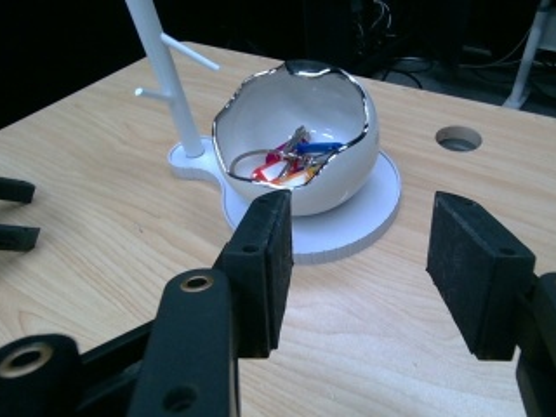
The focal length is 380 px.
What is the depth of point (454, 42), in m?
1.543
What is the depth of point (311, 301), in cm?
28.6
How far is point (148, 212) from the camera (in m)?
0.371
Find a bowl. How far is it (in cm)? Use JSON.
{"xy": [294, 125], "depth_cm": 36.8}
